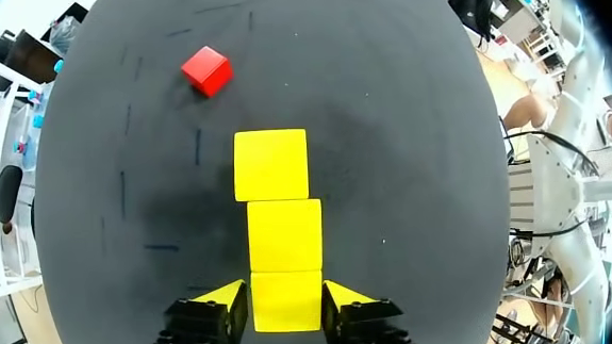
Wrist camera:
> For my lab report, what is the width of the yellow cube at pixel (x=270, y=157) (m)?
Approx. 0.030 meters
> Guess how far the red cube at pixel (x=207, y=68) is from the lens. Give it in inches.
Approx. 6.1 inches
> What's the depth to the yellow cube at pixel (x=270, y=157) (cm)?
Approx. 9.2 centimeters
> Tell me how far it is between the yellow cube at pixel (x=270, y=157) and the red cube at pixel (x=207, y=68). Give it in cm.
Approx. 12.3 centimeters
